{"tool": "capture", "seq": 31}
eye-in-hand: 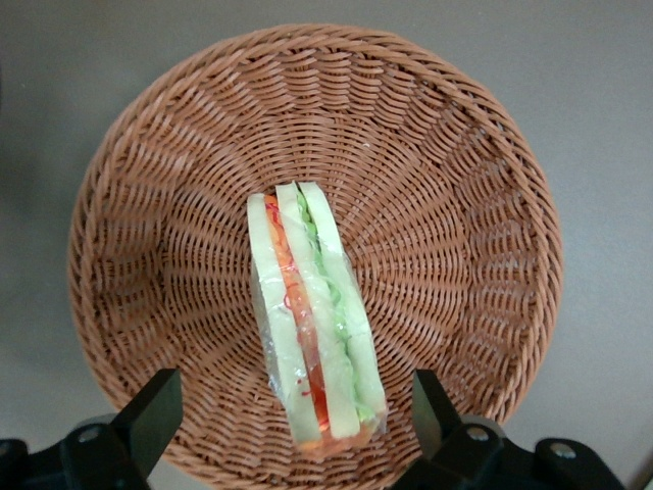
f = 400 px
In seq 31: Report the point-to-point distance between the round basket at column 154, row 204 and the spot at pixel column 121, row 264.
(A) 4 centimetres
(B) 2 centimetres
A
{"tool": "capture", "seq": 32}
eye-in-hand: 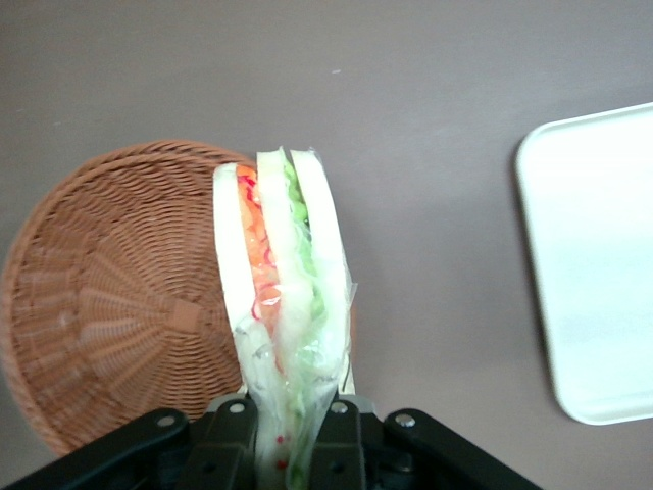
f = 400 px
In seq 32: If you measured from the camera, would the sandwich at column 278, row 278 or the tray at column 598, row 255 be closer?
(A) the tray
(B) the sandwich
B
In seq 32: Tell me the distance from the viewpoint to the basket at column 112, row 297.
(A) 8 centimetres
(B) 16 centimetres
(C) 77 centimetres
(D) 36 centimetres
D
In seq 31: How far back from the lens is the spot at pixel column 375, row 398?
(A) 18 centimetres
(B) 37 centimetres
A
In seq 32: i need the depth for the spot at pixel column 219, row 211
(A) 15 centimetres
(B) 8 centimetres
A
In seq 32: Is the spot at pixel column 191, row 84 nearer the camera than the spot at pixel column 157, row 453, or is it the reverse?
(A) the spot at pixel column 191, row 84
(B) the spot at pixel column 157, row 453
B
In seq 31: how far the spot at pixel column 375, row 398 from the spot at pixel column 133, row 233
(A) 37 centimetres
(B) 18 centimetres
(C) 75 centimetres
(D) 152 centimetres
B
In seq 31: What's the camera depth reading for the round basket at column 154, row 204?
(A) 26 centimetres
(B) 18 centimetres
A
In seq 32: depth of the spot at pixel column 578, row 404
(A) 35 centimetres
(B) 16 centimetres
A
